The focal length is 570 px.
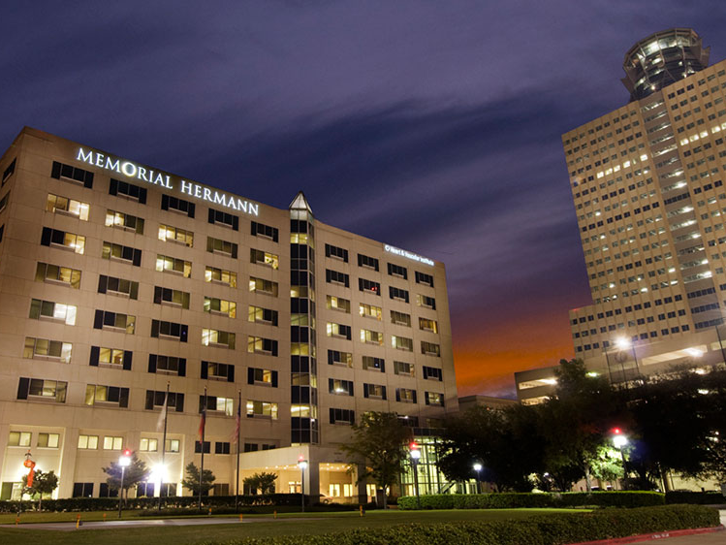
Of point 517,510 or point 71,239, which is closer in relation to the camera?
point 517,510

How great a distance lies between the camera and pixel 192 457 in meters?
67.8

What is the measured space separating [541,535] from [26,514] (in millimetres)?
46293

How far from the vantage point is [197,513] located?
51790mm

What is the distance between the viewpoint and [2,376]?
57345 millimetres

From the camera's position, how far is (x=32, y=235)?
63.2 m

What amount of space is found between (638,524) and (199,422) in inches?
2154

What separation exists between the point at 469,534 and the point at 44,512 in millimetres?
47315

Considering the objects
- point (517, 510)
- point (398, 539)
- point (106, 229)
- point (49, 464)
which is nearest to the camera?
point (398, 539)

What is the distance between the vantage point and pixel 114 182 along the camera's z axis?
7183cm

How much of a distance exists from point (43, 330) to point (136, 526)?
38101 mm

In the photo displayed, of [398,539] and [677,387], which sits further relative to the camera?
[677,387]

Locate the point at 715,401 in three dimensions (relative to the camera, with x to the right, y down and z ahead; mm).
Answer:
(40048, 14743, 67657)

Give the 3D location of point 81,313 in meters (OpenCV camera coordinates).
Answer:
(-32.43, 4.76, 64.41)

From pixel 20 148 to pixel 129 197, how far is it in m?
13.3

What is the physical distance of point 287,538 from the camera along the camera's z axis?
16402 millimetres

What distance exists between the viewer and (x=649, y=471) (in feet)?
238

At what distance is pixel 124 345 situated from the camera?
6652 centimetres

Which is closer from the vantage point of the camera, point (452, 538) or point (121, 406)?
point (452, 538)

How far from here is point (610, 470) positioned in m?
65.1

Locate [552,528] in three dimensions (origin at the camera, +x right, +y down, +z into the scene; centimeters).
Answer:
(732, 998, 2276)

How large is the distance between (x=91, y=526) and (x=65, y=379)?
32682mm

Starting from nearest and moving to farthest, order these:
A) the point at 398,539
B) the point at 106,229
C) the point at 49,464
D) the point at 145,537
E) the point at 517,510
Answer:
1. the point at 398,539
2. the point at 145,537
3. the point at 517,510
4. the point at 49,464
5. the point at 106,229
